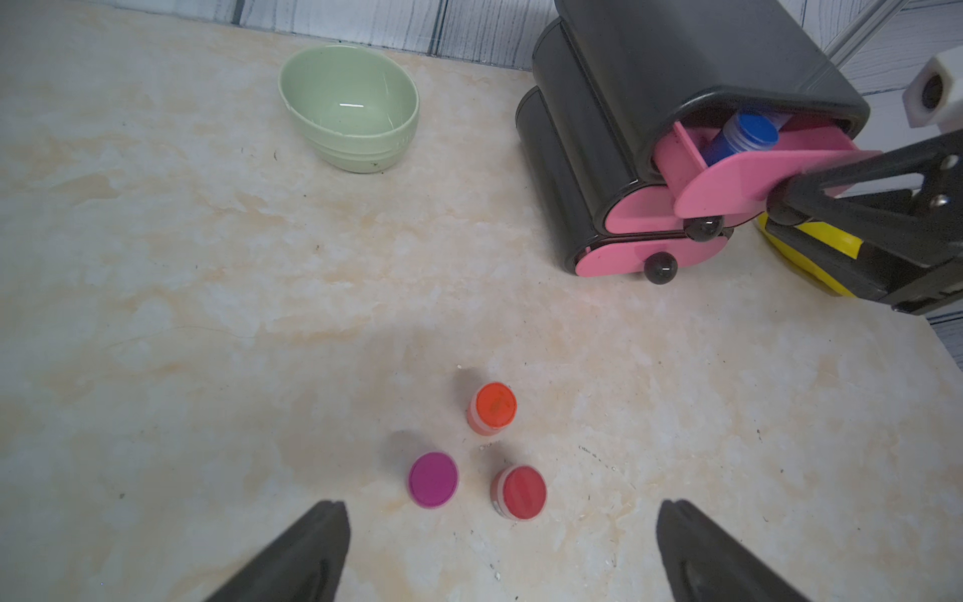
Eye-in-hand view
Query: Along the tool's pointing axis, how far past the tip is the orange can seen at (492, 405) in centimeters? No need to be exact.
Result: 12 cm.
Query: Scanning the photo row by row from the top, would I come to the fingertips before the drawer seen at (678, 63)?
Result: No.
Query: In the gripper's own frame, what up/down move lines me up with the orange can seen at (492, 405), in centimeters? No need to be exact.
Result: Down by 7 cm.
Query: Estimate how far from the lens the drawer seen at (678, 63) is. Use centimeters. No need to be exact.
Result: 21 cm.
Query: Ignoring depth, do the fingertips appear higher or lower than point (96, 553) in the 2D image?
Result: Higher.
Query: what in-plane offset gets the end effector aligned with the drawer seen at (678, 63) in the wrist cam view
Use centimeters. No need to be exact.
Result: Right by 12 cm, then up by 13 cm.
